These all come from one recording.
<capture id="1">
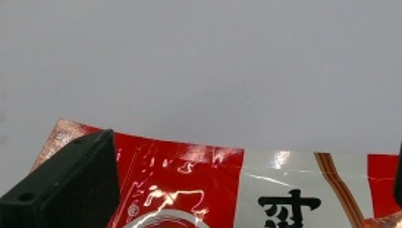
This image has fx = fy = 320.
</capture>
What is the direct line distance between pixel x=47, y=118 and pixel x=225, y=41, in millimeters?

129

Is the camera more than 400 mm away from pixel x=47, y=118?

No.

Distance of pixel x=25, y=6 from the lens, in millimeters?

309

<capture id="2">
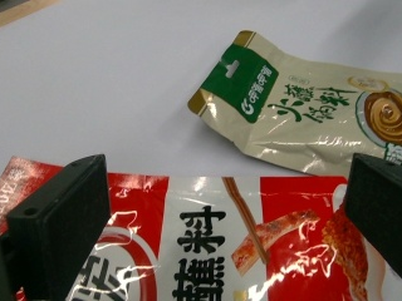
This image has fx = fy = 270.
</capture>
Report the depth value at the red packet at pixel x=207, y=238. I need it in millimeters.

148

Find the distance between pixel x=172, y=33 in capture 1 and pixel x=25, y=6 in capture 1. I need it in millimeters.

161

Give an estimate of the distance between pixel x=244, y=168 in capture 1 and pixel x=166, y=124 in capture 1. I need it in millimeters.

58

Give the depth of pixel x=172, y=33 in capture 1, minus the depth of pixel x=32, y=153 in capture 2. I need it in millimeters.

41

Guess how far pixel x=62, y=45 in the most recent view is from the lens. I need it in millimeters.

286

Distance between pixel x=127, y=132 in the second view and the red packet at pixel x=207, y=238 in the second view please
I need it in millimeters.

107

